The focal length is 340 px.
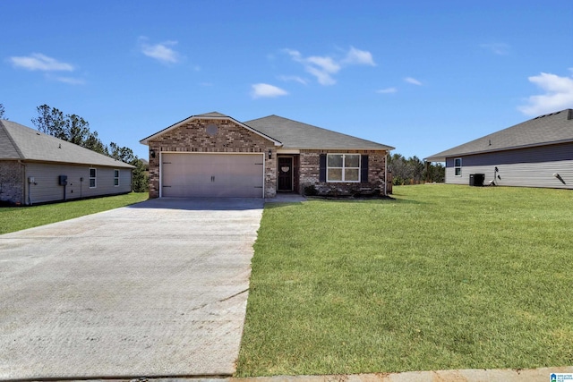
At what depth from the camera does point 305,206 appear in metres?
12.9

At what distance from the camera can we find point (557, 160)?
20.0m

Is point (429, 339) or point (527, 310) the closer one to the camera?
point (429, 339)

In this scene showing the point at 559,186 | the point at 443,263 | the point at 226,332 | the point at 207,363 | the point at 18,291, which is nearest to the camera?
the point at 207,363

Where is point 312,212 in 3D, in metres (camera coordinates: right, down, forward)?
(0.87, 0.71, 11.09)

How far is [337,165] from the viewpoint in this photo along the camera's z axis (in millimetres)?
18047

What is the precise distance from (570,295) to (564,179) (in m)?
20.2

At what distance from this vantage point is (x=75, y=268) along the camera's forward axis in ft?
17.2

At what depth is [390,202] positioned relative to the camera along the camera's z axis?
1515cm

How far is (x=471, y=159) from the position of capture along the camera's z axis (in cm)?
2736

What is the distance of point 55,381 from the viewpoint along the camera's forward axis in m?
2.52

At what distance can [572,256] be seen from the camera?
566 centimetres

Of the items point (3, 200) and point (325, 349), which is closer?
point (325, 349)

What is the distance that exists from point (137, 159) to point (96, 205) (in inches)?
846

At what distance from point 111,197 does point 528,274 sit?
23094 mm

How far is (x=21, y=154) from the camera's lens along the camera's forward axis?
1570 cm

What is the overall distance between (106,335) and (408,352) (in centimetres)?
269

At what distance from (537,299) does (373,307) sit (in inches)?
76.0

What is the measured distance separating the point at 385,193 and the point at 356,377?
54.8 feet

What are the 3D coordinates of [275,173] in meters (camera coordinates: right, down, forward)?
(-0.54, -0.87, 16.44)

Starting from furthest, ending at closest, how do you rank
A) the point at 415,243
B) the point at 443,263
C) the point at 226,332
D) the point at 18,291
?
the point at 415,243 → the point at 443,263 → the point at 18,291 → the point at 226,332

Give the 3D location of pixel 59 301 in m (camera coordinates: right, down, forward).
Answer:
(-2.65, 1.30, 3.95)

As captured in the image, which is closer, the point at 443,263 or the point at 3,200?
the point at 443,263
